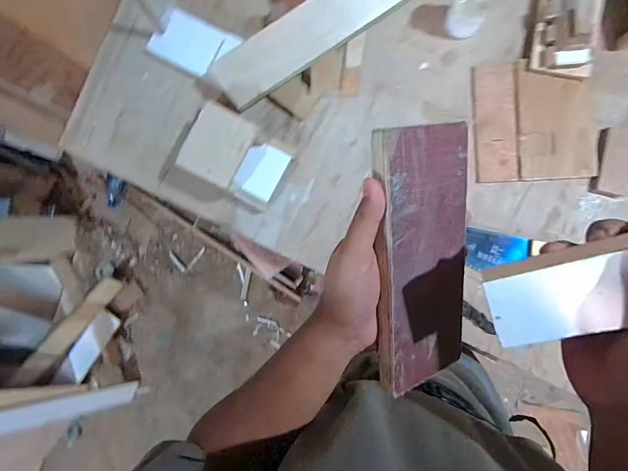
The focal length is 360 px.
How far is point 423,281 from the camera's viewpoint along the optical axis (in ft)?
0.954

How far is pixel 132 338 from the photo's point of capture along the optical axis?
1.556 meters

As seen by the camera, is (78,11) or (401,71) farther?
(78,11)

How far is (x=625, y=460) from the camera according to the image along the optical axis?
0.786ft

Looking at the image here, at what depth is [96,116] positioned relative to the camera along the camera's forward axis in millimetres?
723

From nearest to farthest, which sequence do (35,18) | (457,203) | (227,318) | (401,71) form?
(457,203), (401,71), (35,18), (227,318)

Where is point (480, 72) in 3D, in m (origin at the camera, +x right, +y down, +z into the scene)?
(0.313, -0.306, 0.672)

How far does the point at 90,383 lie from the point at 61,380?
0.115 meters

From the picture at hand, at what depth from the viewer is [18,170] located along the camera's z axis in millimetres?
1443

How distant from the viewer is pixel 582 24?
606 mm

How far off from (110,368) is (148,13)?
1.428m

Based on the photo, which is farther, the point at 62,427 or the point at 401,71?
the point at 62,427

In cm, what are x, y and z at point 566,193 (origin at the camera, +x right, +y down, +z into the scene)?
(46.3, -7.7, 65.7)

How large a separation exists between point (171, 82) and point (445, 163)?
2.080 ft

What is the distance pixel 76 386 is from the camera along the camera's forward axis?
1.534m

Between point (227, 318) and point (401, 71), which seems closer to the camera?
point (401, 71)

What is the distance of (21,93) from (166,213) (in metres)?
0.601

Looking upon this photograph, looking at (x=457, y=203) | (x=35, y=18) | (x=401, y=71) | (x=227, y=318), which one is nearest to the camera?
(x=457, y=203)

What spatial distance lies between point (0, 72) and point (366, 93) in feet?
3.646

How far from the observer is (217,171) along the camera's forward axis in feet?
2.023

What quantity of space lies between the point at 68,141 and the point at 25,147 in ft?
2.851

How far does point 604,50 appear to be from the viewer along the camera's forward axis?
64.8 cm

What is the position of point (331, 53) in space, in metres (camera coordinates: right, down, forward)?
(0.033, -0.336, 0.662)
